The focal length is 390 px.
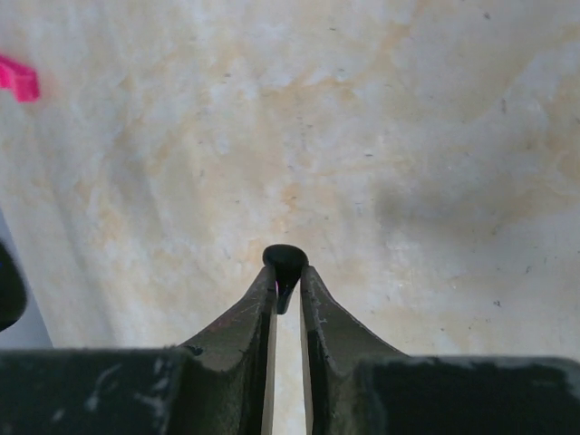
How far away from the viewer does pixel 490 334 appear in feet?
0.496

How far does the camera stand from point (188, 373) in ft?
0.107

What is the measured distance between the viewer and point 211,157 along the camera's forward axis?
234 mm

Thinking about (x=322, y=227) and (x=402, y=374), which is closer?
(x=402, y=374)

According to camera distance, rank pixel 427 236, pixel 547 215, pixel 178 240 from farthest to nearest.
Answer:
pixel 178 240, pixel 427 236, pixel 547 215

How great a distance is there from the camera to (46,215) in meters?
0.463

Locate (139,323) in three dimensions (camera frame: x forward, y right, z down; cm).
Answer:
(37.6, -14.4, 10.1)

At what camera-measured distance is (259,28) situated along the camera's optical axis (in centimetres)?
18.4

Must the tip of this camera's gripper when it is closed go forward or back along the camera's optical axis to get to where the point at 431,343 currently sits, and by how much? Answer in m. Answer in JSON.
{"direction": "forward", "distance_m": 0.021}

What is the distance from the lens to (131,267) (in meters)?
0.351

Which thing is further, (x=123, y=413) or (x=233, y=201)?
(x=233, y=201)

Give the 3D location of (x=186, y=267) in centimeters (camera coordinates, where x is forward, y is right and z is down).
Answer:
(28.9, -7.6, 3.7)

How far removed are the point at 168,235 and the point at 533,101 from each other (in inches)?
9.61

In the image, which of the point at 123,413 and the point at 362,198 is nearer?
the point at 123,413

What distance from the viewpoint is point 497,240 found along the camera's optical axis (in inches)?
5.51

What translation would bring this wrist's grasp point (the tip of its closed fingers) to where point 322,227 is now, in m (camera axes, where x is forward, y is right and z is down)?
(0.044, 0.016, -0.017)

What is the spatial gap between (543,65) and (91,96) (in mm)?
309

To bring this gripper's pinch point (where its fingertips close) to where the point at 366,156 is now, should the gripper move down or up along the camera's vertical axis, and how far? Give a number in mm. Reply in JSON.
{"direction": "up", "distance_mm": 47}

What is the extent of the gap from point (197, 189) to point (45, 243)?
351mm

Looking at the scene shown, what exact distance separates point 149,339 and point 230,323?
0.317 m

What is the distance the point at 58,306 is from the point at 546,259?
588 mm

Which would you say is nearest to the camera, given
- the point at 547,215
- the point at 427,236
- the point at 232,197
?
the point at 547,215

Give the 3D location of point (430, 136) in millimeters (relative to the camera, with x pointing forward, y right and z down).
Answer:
(146, 53, -30)

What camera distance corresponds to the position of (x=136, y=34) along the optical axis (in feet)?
0.819

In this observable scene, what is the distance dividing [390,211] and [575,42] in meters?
0.084

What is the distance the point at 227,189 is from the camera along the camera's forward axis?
0.233m

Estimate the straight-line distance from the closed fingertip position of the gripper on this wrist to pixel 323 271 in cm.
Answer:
5.5
